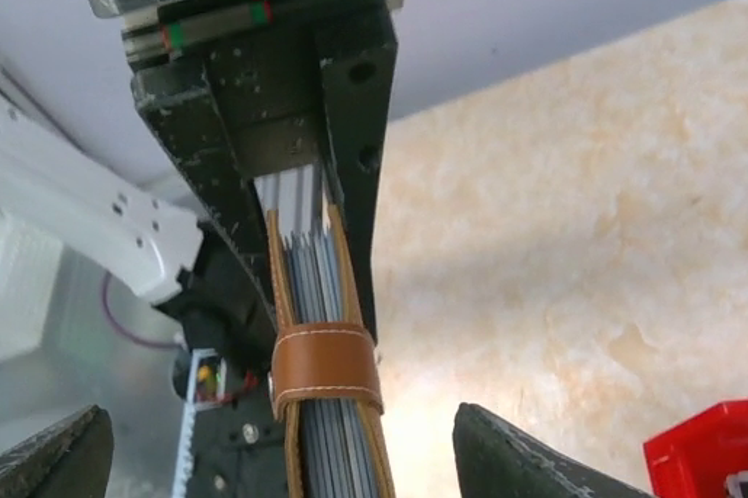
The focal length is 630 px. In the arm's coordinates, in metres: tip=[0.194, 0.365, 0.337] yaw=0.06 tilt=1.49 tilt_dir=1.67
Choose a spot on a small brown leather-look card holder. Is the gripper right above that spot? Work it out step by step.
Small brown leather-look card holder: at (327, 381)
Spot straight below the gripper: (329, 461)
Error right in the picture: about 0.005 m
Error up in the picture: about 0.018 m
Picture right, in the arm's axes = (cos(yaw), sin(yaw)) = (cos(0.06), sin(0.06)) = (0.998, 0.060)
Picture up, in the arm's axes = (-sin(yaw), cos(yaw)) = (-0.060, 0.998)
Move = error right * picture right + error up * picture up = 0.005 * (0.998, 0.060) + 0.018 * (-0.060, 0.998) = (0.004, 0.018) m
New position = tip + move = (0.194, 0.365) + (0.004, 0.018) = (0.198, 0.383) m
Distance to move = sqrt(0.004^2 + 0.018^2) = 0.018 m
Lined up (within 0.02 m)? 0.018 < 0.02, so yes
